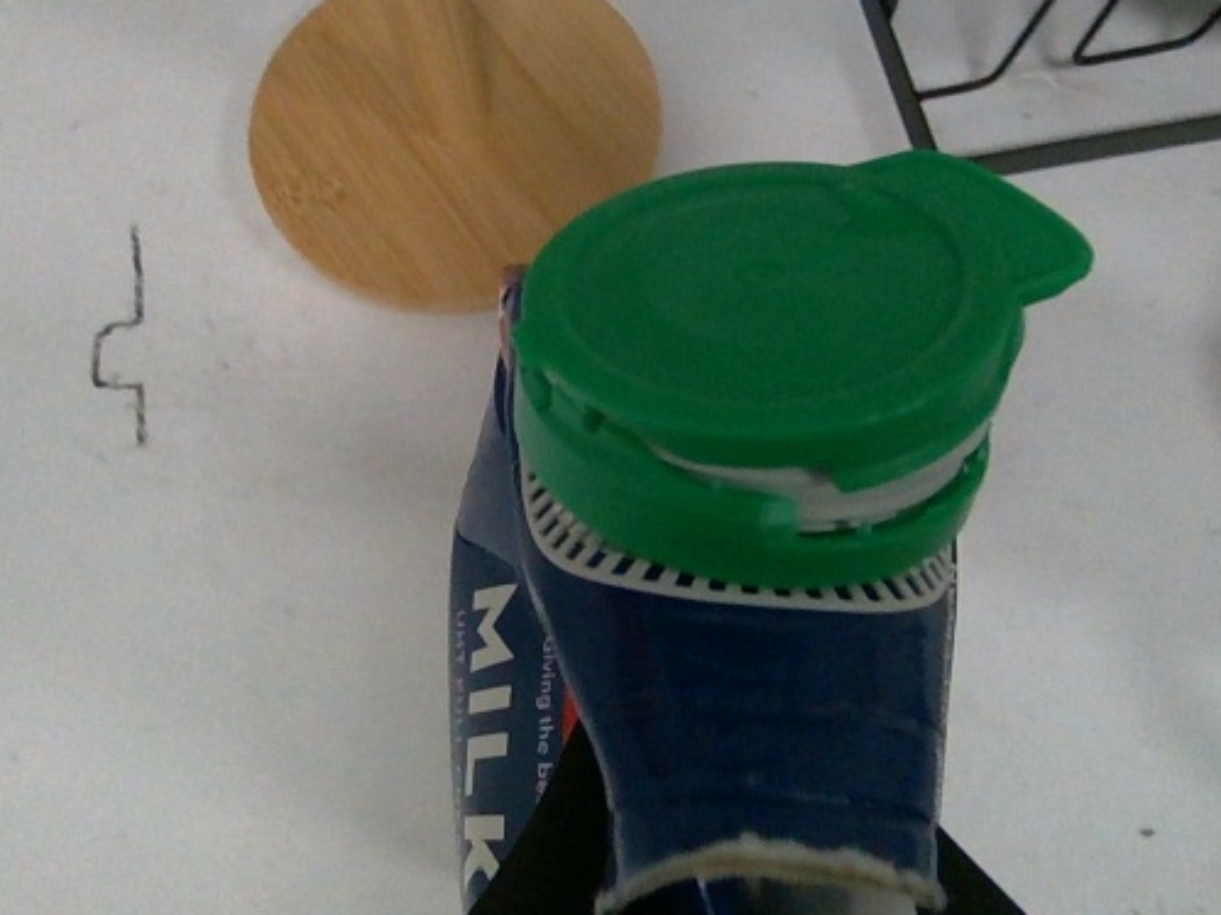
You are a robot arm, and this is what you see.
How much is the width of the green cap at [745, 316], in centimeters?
Something like 3.4 cm.
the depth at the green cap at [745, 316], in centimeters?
Roughly 6.7 cm from the viewpoint.
